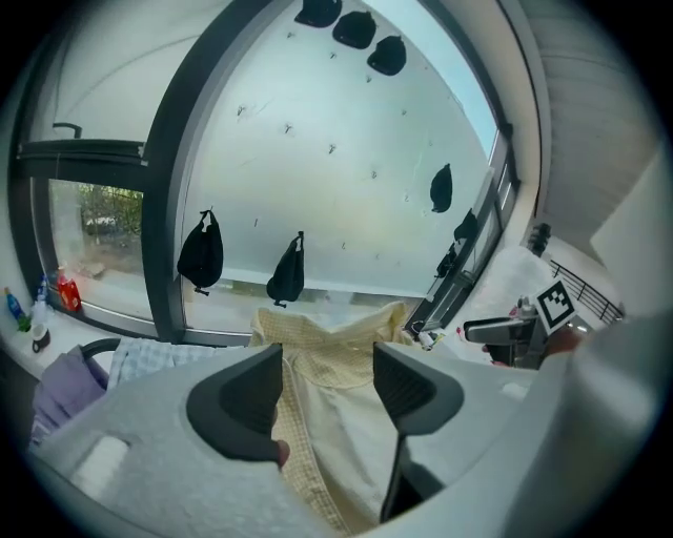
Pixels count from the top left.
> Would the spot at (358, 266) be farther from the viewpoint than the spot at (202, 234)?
yes
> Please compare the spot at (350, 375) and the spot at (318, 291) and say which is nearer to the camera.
the spot at (350, 375)
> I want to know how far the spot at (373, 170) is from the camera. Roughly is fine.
545 mm
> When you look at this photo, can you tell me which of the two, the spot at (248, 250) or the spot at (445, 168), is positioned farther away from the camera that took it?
the spot at (445, 168)
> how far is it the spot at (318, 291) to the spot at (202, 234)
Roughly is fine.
520 mm
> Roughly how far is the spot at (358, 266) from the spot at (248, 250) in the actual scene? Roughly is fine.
474 mm
